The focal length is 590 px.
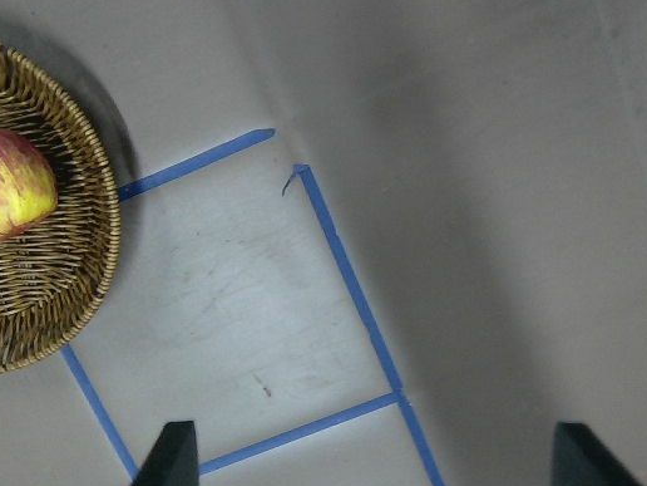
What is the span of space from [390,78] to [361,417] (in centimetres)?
27.4

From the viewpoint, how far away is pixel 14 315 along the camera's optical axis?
0.47 m

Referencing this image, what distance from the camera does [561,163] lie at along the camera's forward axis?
1.438 feet

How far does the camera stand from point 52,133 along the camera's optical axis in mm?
435

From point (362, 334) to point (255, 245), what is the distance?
11.3cm

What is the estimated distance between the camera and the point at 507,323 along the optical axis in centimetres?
46.9

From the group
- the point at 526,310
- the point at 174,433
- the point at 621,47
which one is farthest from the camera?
the point at 526,310

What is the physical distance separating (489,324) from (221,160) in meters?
0.25

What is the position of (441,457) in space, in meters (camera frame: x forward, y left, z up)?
(0.498, -0.101, -0.183)

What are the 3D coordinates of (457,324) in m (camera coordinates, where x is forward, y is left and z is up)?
(0.470, -0.107, -0.065)

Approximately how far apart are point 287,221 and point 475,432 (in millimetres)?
238

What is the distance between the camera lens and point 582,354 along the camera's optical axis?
47.5 cm

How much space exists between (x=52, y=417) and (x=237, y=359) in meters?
0.17

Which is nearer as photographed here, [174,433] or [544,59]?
[174,433]

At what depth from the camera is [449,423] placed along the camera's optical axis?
491 mm

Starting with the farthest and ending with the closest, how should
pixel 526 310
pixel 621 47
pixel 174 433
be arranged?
pixel 526 310
pixel 621 47
pixel 174 433

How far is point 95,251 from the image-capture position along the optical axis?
438 millimetres

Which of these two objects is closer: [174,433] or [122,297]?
[174,433]

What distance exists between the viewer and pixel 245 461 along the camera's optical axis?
1.648 feet

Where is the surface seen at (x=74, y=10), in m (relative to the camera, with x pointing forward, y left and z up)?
(0.414, 0.176, 0.164)

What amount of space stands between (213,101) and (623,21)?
297 mm

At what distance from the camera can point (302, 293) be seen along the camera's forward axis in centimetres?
46.5
